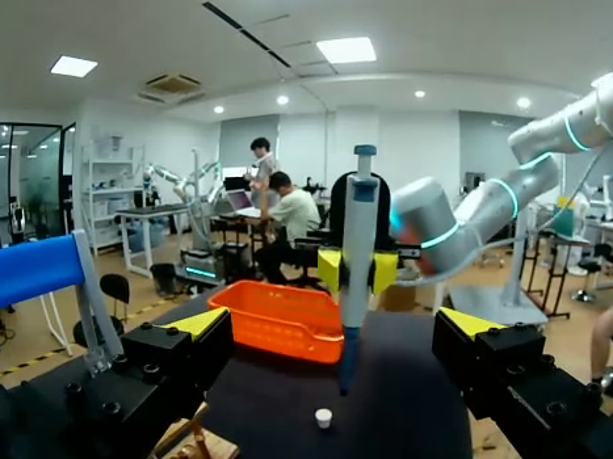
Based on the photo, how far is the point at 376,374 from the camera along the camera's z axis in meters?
0.444

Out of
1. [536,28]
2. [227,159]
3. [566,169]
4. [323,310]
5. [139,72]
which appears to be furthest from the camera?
[227,159]

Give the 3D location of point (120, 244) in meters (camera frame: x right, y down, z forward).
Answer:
(-3.268, 0.320, 4.088)

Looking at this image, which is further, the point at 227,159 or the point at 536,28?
the point at 227,159

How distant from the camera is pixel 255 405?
370mm

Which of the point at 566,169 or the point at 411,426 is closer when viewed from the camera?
the point at 411,426

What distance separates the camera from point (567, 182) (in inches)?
144.12

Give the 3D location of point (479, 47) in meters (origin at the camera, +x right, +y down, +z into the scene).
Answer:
(1.864, -1.976, 2.122)

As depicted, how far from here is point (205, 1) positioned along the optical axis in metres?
1.629

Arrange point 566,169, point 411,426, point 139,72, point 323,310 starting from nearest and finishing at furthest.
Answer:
point 411,426 → point 323,310 → point 139,72 → point 566,169

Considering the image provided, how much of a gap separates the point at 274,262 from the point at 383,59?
274.1 cm

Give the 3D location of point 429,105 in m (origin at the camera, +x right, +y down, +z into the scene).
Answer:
(2.235, -2.260, 4.377)

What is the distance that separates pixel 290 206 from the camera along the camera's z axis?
2.384 m

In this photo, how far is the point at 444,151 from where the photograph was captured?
15.112ft

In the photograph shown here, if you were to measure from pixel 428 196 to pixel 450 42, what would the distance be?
2.956 meters

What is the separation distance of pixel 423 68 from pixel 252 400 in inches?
155.40

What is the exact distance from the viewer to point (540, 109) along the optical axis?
10.798ft

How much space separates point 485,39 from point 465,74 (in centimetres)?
103.2

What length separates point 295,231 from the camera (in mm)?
2415

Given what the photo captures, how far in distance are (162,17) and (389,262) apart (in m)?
2.824

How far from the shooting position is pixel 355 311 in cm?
20.9

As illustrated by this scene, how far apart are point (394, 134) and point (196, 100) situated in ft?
12.126

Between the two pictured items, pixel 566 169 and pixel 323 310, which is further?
pixel 566 169
